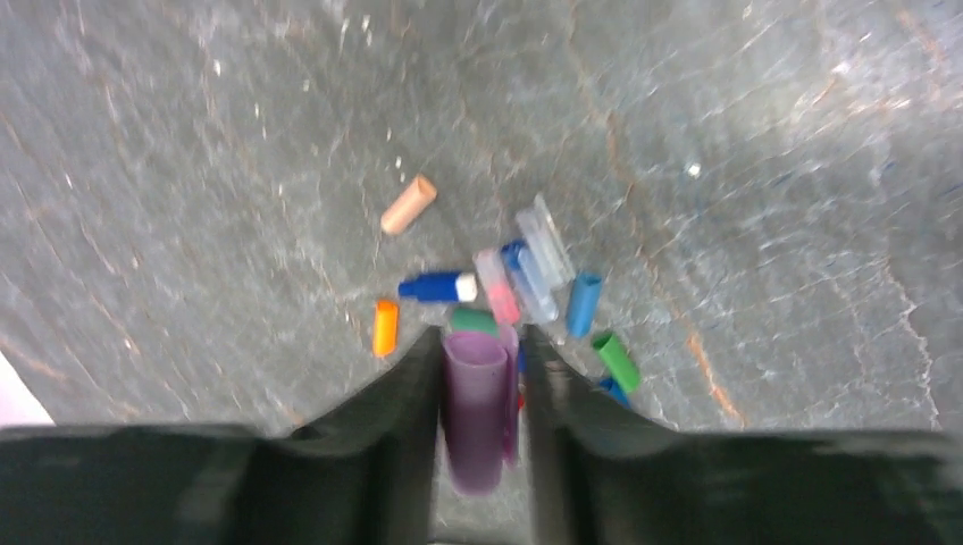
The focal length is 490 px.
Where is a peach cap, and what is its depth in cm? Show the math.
Location: (409, 204)
Edge pixels: (382, 231), (431, 182)
Size in the image = sqrt((431 - 382)**2 + (231 - 182)**2) = 69 px
Physical size ~ 3.4 cm
Distance from the camera = focal length * physical size / size in the image = 490 * 3.4 / 69 = 24.1 cm
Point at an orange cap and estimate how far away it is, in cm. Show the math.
Location: (386, 327)
Edge pixels: (384, 357), (387, 300)
Size in the image = sqrt((387 - 384)**2 + (357 - 300)**2) = 57 px
Physical size ~ 3.4 cm
Distance from the camera = focal length * physical size / size in the image = 490 * 3.4 / 57 = 29.2 cm
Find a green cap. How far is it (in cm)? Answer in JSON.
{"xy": [616, 362], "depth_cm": 24.1}
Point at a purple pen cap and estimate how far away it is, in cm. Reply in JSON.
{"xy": [475, 409], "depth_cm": 12.1}
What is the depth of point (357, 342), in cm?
29.4
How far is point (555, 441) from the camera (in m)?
0.07
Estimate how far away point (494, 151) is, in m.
0.22
